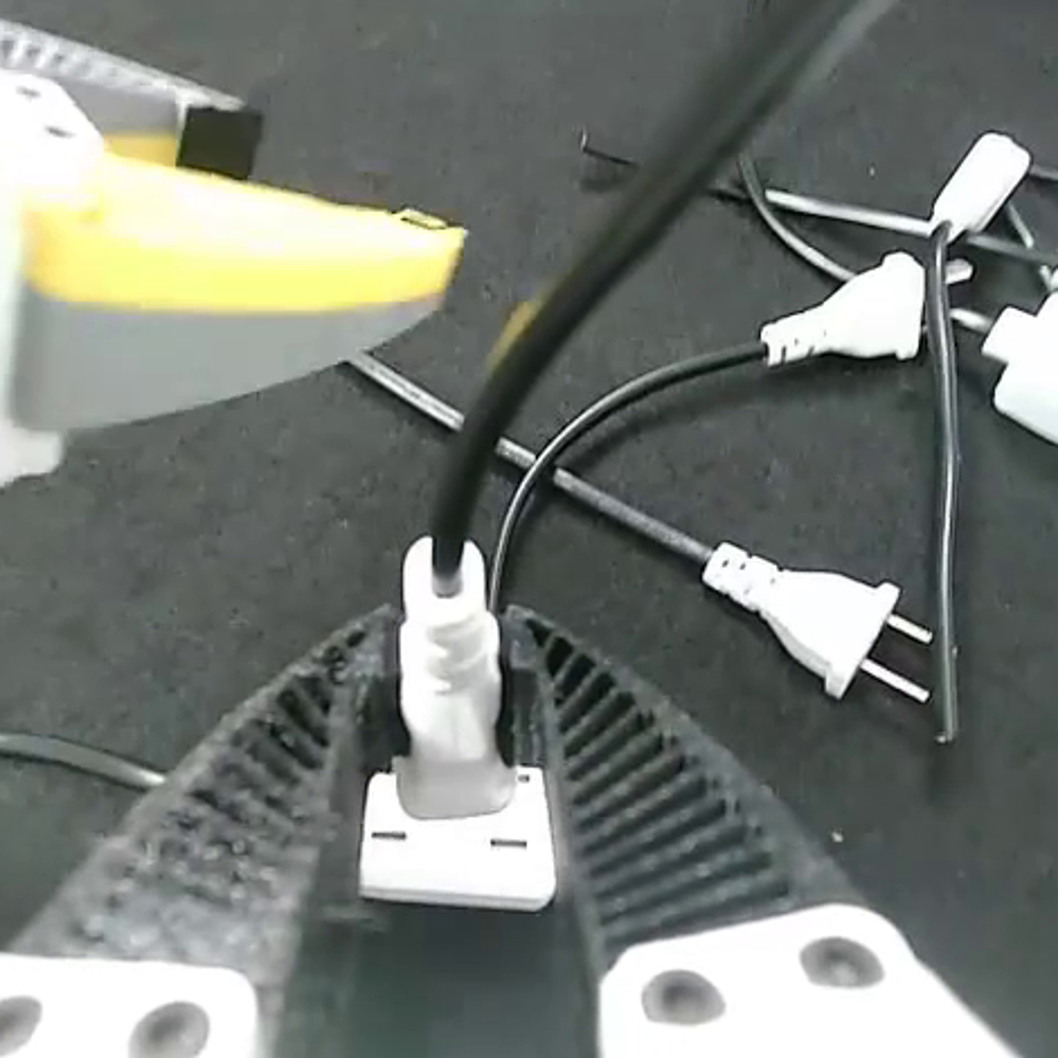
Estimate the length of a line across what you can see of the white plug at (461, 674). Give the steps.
Physical size ~ 1.2 cm
Opposite edges: (399, 681), (499, 671)
Size in the image = sqrt((499 - 399)**2 + (681 - 671)**2) = 100 px
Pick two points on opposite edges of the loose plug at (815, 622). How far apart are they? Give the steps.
Physical size ~ 2.1 cm
Opposite edges: (805, 668), (828, 571)
Size in the image = sqrt((828 - 805)**2 + (668 - 571)**2) = 100 px
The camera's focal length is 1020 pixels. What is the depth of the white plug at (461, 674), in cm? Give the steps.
Distance from the camera = focal length * physical size / size in the image = 1020 * 1.2 / 100 = 12.2 cm
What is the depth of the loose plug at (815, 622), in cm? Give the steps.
Distance from the camera = focal length * physical size / size in the image = 1020 * 2.1 / 100 = 21.4 cm
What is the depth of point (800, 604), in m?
0.217
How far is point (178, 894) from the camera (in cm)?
8.6
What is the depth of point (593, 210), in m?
0.290
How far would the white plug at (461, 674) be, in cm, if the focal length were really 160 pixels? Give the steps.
Distance from the camera = focal length * physical size / size in the image = 160 * 1.2 / 100 = 1.9 cm
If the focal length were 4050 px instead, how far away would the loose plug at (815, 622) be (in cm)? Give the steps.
Distance from the camera = focal length * physical size / size in the image = 4050 * 2.1 / 100 = 85.0 cm
